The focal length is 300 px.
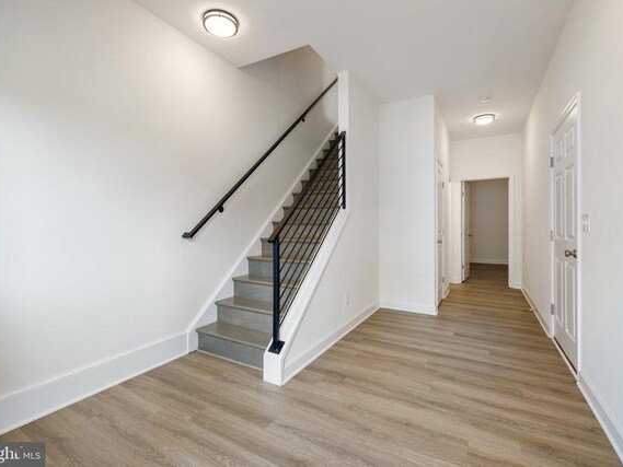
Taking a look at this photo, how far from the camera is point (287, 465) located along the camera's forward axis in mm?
1418

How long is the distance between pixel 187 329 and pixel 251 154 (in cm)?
181

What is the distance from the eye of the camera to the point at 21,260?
1739mm

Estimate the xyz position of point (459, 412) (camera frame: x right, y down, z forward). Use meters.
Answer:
(0.87, 1.05, 1.76)

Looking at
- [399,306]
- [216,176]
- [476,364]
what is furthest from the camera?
[399,306]

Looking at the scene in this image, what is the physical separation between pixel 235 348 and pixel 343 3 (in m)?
2.70

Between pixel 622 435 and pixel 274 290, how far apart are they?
6.45 ft

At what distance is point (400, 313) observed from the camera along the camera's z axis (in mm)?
3788

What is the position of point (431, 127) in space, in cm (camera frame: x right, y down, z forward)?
(148, -130, 367)

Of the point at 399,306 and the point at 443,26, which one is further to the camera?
the point at 399,306

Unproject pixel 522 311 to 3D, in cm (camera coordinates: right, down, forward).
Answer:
(268, 98, 377)

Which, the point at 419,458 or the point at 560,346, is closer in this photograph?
the point at 419,458

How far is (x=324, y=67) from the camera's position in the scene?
15.5 feet

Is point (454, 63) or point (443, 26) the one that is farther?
point (454, 63)

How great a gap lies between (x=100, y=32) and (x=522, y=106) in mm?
4567

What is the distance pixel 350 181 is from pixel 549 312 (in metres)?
2.35

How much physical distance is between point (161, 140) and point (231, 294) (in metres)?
1.51

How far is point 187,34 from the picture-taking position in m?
2.56

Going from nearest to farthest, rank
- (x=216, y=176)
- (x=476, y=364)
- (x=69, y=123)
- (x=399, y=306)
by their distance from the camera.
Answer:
(x=69, y=123)
(x=476, y=364)
(x=216, y=176)
(x=399, y=306)

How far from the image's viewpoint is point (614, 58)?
153 cm

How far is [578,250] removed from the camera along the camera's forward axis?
2.05m

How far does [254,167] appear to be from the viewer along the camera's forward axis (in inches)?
121

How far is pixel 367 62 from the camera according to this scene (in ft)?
9.73
